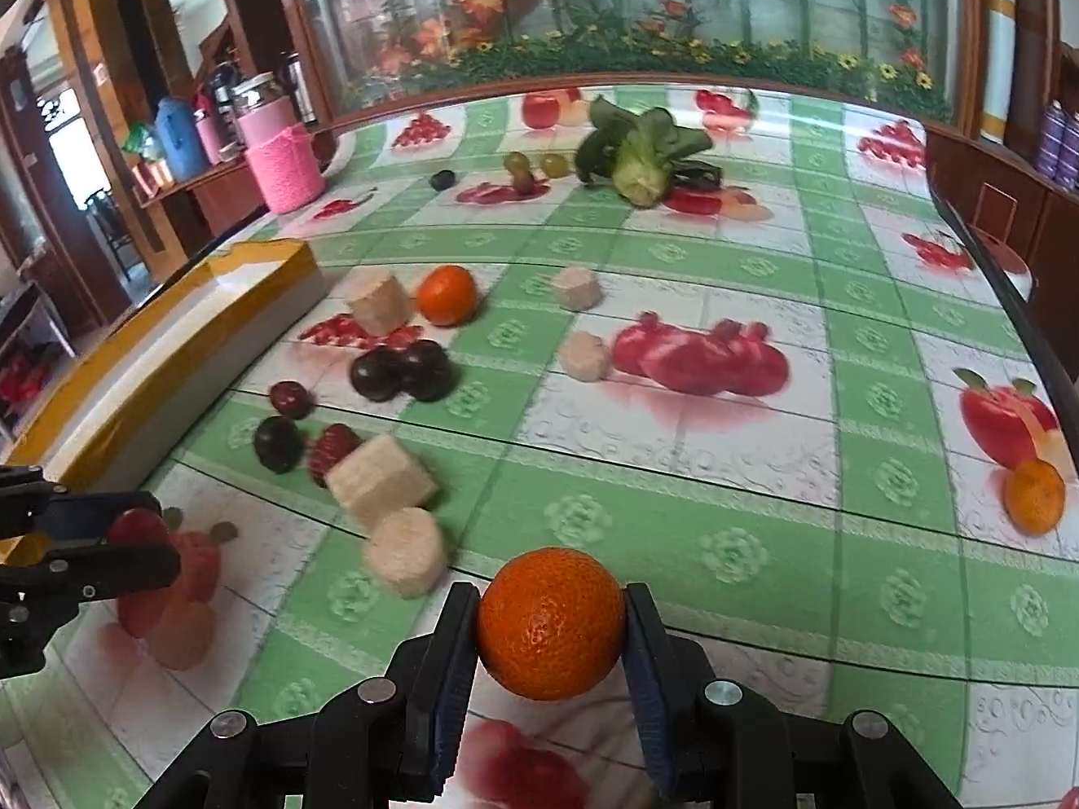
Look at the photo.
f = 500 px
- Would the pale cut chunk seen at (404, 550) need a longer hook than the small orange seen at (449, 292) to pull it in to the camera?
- no
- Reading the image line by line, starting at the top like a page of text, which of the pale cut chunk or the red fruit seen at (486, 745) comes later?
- the red fruit
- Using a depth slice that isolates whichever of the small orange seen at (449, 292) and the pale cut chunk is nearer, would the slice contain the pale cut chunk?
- yes
